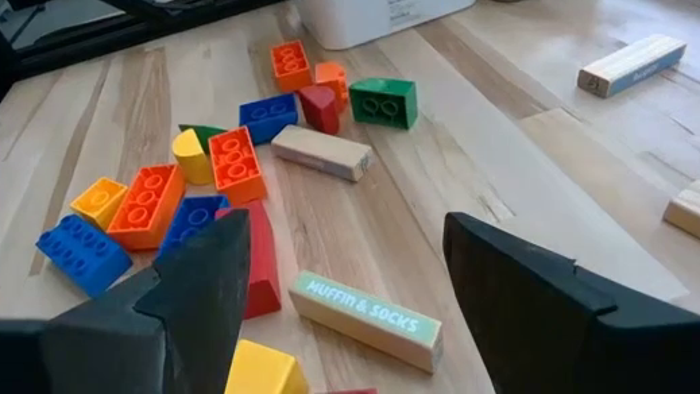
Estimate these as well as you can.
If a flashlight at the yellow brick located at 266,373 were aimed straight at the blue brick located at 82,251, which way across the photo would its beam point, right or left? left
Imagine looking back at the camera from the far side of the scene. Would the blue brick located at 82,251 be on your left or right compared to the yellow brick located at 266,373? right
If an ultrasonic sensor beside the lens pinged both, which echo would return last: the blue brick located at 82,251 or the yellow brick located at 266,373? the blue brick
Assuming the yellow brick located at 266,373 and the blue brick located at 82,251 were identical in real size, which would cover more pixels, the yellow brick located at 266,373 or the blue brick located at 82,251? the yellow brick
